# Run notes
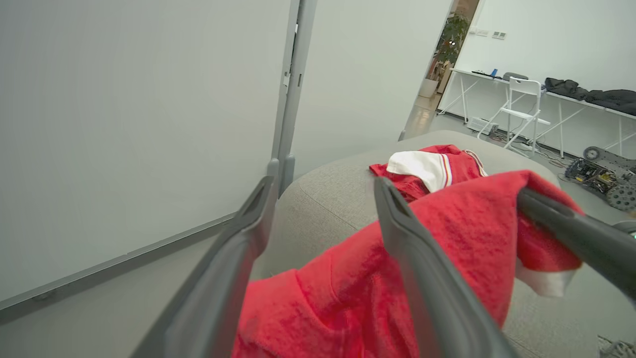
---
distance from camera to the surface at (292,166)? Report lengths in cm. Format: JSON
{"estimate_cm": 83.0}
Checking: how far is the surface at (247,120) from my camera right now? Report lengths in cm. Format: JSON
{"estimate_cm": 62.7}
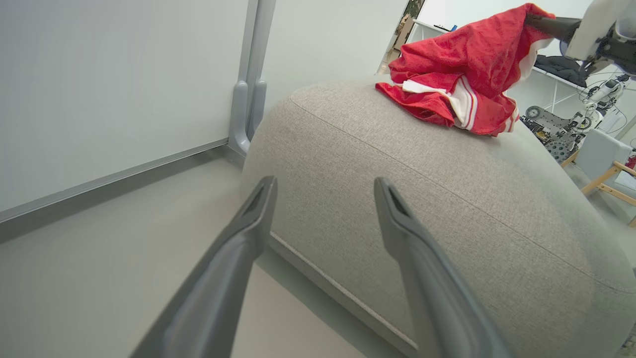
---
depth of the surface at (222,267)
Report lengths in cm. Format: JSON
{"estimate_cm": 6.6}
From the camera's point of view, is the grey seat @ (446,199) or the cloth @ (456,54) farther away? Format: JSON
{"estimate": "cloth"}
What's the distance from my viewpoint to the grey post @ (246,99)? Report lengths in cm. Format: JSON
{"estimate_cm": 61.4}
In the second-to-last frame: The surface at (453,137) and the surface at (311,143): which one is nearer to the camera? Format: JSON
{"estimate": "surface at (311,143)"}
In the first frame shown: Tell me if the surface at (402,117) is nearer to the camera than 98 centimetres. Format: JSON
{"estimate": false}
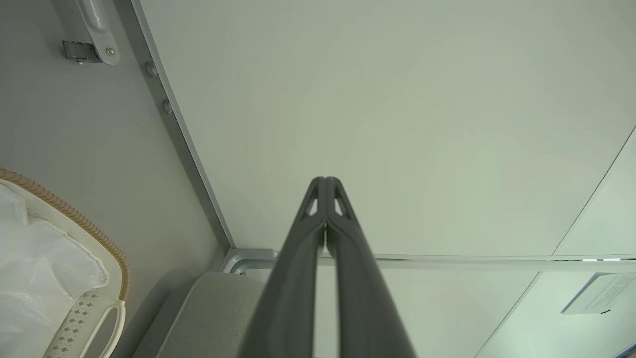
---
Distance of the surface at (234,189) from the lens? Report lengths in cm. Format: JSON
{"estimate_cm": 73.3}
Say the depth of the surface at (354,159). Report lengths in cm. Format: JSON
{"estimate_cm": 63.9}
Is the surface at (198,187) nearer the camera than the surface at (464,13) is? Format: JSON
{"estimate": false}
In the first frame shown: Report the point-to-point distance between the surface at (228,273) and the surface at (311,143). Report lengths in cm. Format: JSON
{"estimate_cm": 81.5}
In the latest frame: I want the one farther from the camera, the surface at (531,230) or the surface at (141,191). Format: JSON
{"estimate": "surface at (531,230)"}
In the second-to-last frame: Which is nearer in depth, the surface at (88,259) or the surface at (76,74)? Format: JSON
{"estimate": "surface at (76,74)"}
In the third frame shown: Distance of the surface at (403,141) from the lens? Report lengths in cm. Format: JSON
{"estimate_cm": 58.9}
